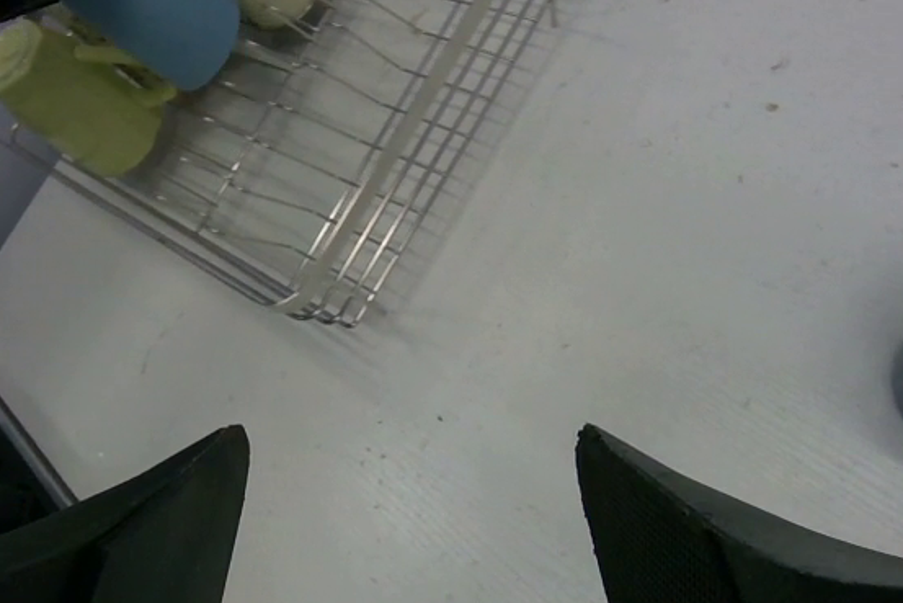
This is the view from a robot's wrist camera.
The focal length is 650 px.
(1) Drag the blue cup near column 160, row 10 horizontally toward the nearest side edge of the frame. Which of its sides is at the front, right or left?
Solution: left
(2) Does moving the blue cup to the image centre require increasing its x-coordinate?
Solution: yes
